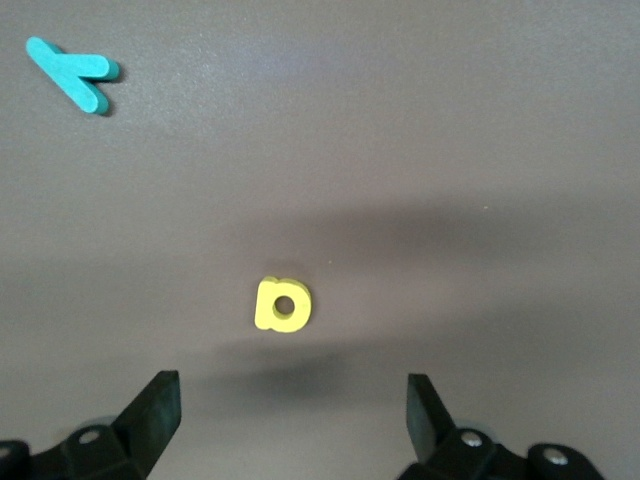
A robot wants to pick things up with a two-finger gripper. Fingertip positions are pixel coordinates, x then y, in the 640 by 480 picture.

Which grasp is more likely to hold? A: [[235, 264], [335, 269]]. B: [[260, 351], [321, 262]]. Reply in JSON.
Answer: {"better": "B", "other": "slips"}

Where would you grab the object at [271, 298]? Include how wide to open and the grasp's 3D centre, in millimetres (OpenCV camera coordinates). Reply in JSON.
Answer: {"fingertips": [[234, 297], [332, 306]], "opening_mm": 46, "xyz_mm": [-18, 28, 182]}

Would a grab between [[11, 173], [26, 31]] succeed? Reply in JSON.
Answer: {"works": false, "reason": "slips"}

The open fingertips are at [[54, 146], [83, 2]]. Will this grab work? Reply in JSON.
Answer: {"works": true}

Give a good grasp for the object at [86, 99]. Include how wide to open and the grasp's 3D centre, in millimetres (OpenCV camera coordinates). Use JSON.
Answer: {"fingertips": [[61, 134], [90, 17]], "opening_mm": 50, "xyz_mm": [-104, -69, 162]}

